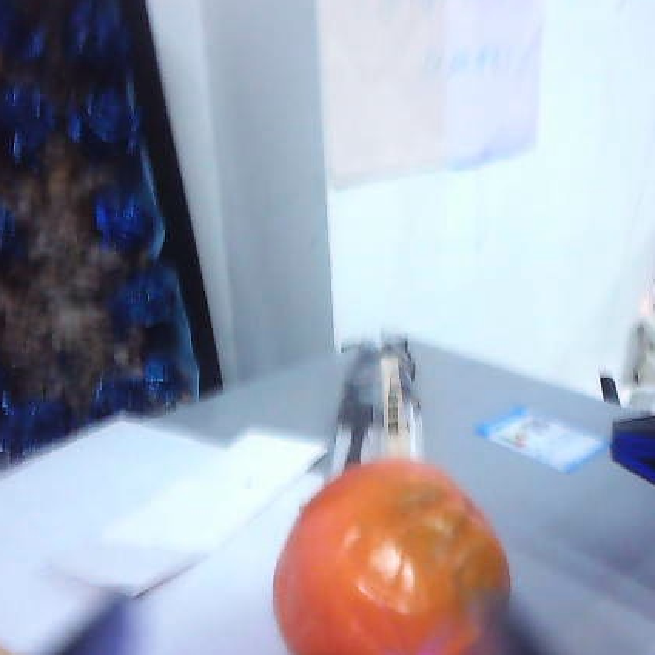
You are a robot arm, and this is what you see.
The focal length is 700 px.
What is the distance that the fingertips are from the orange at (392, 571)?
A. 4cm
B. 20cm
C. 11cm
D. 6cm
C
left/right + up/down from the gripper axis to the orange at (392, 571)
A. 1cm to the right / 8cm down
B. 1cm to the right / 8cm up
A
